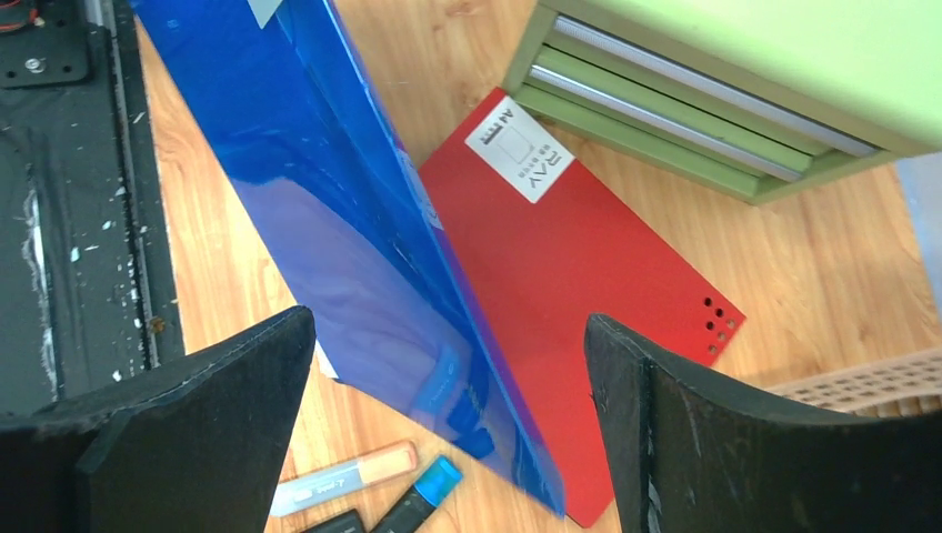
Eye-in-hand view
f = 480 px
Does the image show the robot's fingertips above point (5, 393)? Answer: yes
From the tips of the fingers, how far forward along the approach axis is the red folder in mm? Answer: about 184 mm
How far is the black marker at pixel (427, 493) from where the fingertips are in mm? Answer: about 285 mm
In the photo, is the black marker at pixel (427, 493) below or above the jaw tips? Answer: below
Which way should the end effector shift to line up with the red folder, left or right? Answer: right
